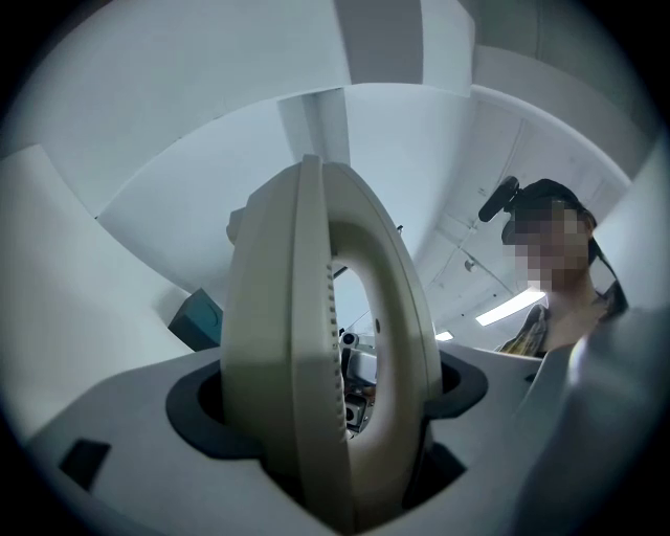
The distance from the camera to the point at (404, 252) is eight centimetres.
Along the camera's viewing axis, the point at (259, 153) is forty-five centimetres out.
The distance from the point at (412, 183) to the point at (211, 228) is one hundred fifteen centimetres.
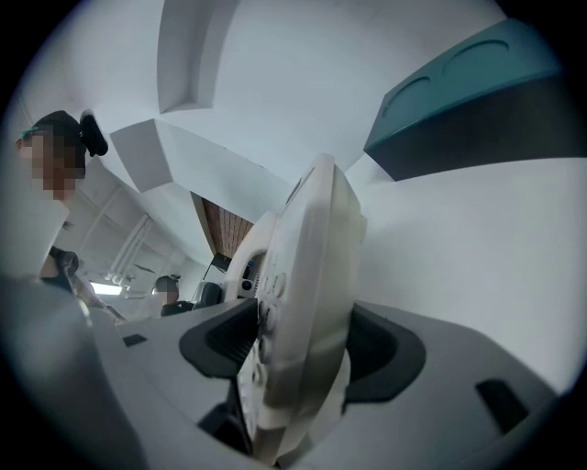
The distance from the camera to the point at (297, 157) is thirty-six centimetres.
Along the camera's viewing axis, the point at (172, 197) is ninety-four centimetres out.
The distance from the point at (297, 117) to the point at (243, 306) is thirty-seven centimetres.
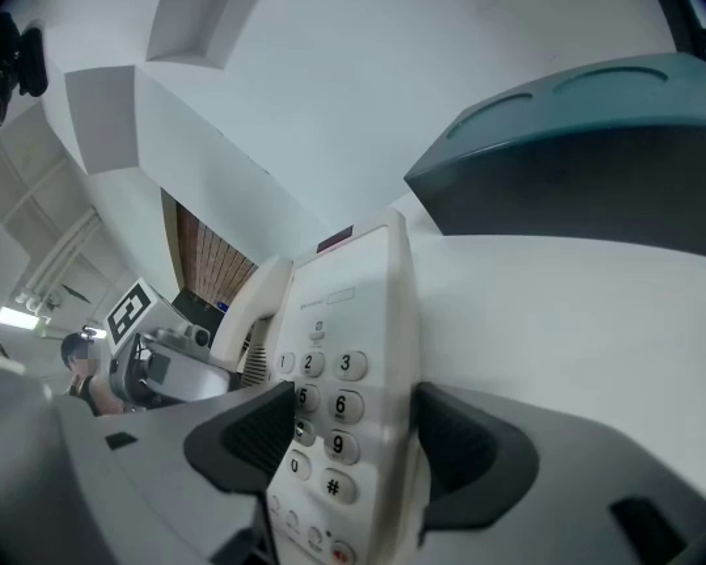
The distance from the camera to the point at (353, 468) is eight centimetres.
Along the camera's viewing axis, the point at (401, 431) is eight centimetres out.
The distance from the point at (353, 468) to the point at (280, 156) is forty-five centimetres.
